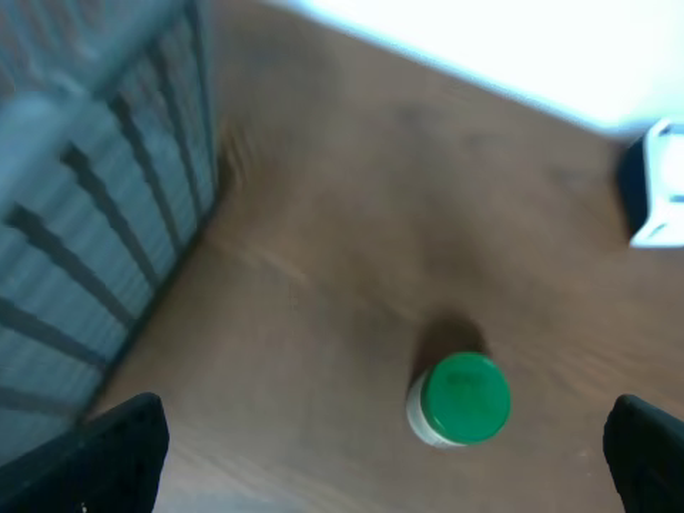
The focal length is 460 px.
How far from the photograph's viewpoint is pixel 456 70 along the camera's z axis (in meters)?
0.60

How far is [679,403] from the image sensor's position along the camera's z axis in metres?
0.43

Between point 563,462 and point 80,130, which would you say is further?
point 563,462

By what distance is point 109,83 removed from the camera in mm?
203

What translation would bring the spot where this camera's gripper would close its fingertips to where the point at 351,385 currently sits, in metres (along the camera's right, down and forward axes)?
(0.002, 0.084, 0.329)

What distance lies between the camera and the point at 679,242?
49.6 centimetres

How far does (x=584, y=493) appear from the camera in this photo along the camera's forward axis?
15.62 inches

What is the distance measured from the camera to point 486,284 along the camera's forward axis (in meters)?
0.47

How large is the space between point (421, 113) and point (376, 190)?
0.13 metres

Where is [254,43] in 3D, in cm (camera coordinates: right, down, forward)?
(-10.8, -26.6, 58.8)

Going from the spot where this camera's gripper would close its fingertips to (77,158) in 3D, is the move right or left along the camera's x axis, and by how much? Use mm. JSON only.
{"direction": "left", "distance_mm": 131}

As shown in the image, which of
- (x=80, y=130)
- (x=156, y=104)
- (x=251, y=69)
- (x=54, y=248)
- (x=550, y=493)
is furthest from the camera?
(x=251, y=69)

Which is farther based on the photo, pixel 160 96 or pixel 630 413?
pixel 160 96

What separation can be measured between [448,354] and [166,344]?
26.0 centimetres

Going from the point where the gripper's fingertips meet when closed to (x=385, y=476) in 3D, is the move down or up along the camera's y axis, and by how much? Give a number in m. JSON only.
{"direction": "down", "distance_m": 0.155}

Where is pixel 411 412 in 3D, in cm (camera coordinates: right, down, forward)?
(6.1, 13.7, 40.3)

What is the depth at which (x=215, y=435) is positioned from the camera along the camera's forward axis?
400mm

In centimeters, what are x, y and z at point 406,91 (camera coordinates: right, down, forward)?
(8.2, -20.7, 57.6)

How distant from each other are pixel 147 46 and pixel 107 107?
37 mm

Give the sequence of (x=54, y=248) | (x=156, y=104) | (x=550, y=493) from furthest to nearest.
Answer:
(x=550, y=493) > (x=156, y=104) > (x=54, y=248)

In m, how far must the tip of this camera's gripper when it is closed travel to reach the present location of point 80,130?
0.17

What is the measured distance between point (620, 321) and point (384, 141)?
12.93 inches

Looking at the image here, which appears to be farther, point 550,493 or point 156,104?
point 550,493

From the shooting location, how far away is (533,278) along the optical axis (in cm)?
48.1

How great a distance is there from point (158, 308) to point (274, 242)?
0.12 meters

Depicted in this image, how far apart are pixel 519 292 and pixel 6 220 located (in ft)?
1.40

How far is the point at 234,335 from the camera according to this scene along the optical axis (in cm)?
43.5
